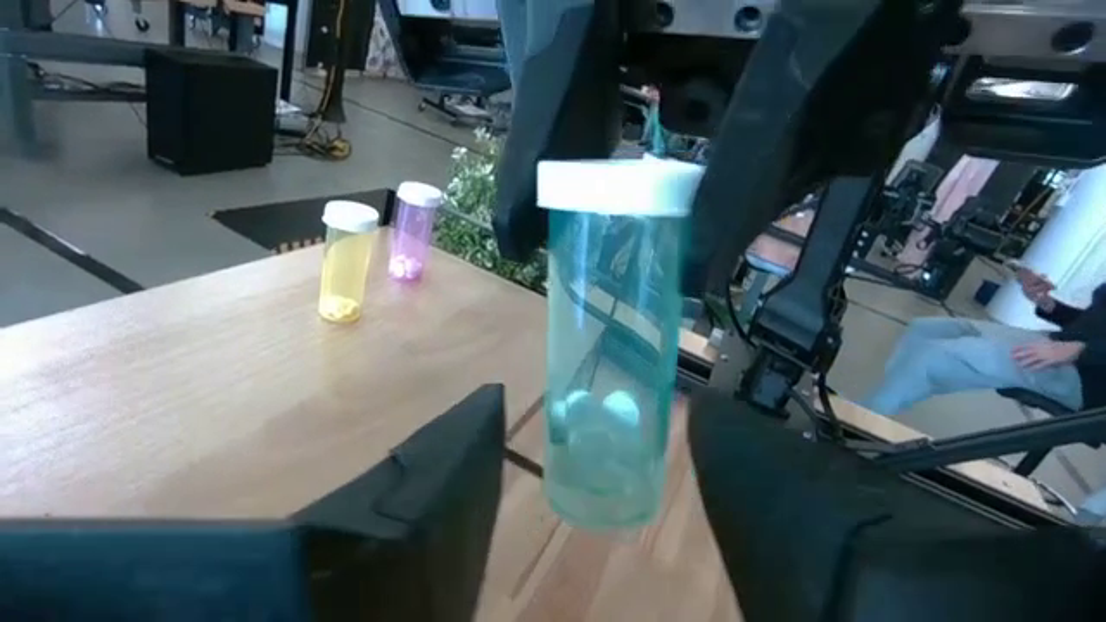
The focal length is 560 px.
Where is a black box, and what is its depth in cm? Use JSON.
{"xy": [209, 88], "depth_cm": 276.2}
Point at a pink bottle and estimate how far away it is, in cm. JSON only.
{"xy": [420, 197], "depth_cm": 35.1}
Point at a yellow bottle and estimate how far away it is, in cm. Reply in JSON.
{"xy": [351, 218], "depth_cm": 28.5}
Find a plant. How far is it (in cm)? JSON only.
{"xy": [462, 232], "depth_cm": 53.3}
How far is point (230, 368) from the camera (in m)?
0.248
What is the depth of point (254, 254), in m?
2.340
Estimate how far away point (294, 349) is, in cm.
27.4
